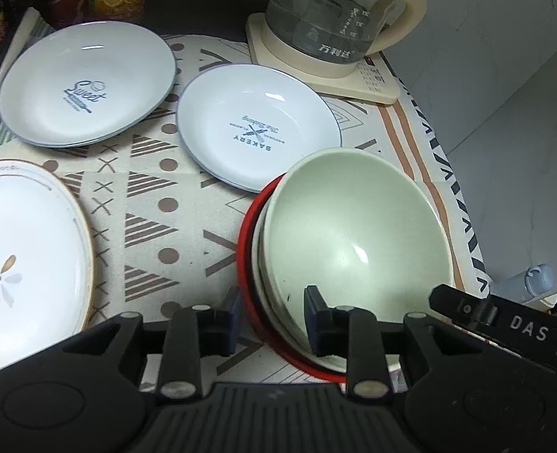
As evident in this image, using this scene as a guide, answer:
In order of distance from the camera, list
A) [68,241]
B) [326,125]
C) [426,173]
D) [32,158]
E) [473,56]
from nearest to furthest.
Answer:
1. [68,241]
2. [32,158]
3. [326,125]
4. [426,173]
5. [473,56]

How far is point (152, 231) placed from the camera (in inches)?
10.66

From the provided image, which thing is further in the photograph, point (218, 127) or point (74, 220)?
point (218, 127)

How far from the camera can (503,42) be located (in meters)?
0.557

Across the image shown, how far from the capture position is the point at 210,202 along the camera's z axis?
29.9 centimetres

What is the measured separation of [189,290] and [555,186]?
94.9 cm

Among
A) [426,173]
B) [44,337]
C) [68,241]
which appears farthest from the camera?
[426,173]

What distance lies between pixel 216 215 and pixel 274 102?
0.160m

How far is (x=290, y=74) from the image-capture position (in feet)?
1.192

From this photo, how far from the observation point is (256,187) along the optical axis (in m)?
0.314

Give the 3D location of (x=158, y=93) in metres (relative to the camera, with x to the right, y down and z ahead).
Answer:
(-0.121, -0.134, 0.298)

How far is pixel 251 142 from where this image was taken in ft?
1.115

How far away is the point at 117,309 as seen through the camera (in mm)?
236

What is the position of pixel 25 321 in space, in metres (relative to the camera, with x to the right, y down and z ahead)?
(-0.203, 0.078, 0.199)

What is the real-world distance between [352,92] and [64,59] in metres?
0.373

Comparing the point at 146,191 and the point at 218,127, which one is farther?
the point at 218,127

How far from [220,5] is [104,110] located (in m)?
0.253

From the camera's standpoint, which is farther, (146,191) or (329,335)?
(146,191)

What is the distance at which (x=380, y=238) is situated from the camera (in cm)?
26.7

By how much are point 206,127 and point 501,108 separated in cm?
94.4

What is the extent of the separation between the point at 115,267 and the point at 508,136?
1054mm

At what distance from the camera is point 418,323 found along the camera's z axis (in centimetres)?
9.1

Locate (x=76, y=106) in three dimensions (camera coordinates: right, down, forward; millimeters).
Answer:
(-219, -128, 292)
